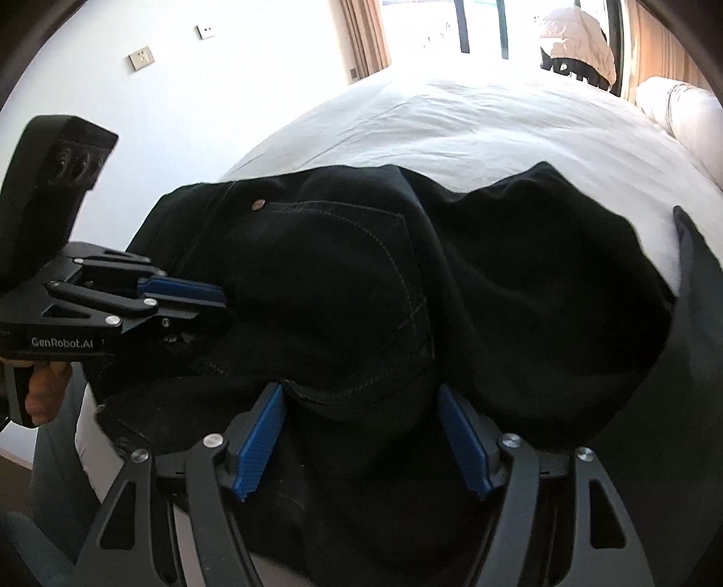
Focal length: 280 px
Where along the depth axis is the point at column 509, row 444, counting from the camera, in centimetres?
It's 7.3cm away.
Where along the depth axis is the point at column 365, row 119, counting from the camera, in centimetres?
It's 30.0cm away.
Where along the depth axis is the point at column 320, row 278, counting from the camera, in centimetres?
It's 13.9cm away.
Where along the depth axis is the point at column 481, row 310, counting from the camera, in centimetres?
It's 12.3cm away.
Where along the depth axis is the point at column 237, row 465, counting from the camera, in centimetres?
It's 6.9cm away.
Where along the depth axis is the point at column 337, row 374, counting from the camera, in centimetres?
It's 13.1cm away.
